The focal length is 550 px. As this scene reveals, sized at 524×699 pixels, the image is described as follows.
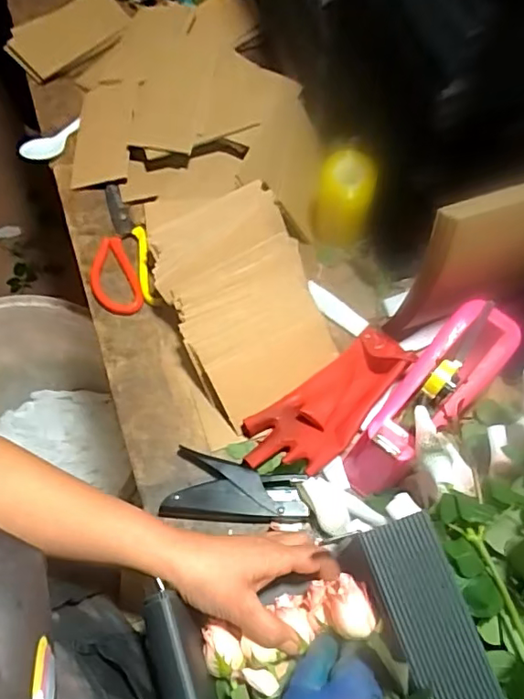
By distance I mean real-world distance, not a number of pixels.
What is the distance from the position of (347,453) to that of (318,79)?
439mm

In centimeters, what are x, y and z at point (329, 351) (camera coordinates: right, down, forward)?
(7.4, 1.0, 61.0)

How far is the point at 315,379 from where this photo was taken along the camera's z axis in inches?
23.82

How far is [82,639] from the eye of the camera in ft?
1.164

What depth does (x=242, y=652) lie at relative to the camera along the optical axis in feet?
1.286

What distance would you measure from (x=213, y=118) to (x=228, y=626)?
57.0cm

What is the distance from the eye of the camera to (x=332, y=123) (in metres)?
0.745

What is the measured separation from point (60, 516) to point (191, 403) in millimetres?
259

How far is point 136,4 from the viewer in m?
0.891

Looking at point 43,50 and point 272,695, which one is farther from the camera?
point 43,50

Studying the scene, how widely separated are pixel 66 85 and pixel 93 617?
2.323ft

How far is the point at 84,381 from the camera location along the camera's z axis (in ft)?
4.542

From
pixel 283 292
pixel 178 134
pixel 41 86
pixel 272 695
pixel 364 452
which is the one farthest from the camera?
pixel 41 86

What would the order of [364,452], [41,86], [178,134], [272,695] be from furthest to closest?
[41,86], [178,134], [364,452], [272,695]

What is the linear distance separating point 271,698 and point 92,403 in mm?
1128

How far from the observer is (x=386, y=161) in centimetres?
65.9

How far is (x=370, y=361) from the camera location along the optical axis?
0.623 m

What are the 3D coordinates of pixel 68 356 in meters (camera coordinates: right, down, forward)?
(-0.446, 0.033, 1.304)

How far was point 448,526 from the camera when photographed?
0.427 meters

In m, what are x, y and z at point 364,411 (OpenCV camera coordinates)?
(0.111, 0.072, 0.589)

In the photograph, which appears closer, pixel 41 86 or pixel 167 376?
pixel 167 376

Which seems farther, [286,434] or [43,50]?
[43,50]

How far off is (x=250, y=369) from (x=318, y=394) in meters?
0.080
